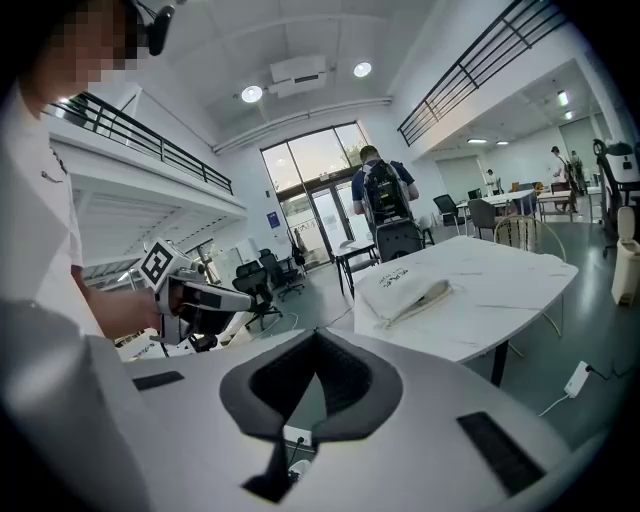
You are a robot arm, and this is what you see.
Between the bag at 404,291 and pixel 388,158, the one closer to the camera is the bag at 404,291.
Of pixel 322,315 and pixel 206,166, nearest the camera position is pixel 322,315.
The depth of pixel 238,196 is 4.28 m.
